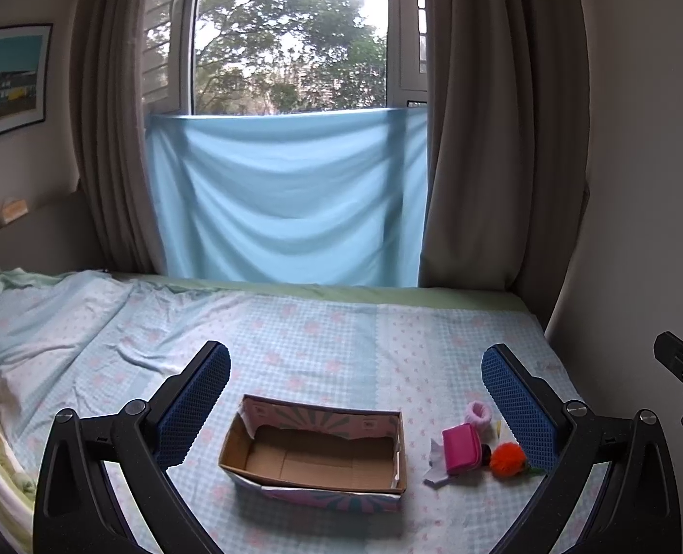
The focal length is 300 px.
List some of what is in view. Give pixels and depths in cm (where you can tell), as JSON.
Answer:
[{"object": "pink fluffy ring", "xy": [479, 412]}, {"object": "orange pompom", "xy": [507, 460], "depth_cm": 42.6}, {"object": "hanging blue cloth", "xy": [285, 195], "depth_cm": 116.4}, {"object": "magenta pouch", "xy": [462, 448], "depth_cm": 47.3}, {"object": "light blue checked sheet", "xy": [308, 341], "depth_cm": 83.3}]

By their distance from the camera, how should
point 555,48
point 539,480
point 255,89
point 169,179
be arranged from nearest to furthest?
point 539,480 < point 555,48 < point 255,89 < point 169,179

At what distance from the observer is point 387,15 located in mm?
790

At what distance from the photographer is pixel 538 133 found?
2.392 ft

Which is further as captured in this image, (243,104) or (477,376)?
(243,104)

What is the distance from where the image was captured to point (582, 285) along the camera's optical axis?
0.775 meters

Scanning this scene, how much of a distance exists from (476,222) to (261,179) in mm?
836

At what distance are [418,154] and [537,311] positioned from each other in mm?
773

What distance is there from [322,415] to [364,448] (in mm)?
116

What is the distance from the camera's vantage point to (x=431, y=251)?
1014mm

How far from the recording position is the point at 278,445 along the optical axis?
0.545 meters

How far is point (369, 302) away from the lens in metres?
0.983

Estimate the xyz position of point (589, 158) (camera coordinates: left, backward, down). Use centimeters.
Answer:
(-82.3, -68.5, -38.7)

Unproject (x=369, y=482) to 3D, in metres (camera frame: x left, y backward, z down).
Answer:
(-0.047, -0.472, 0.394)

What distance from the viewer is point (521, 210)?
84.1 cm

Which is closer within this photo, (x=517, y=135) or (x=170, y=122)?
(x=517, y=135)

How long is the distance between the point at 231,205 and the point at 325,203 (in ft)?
1.356

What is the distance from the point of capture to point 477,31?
59.6cm
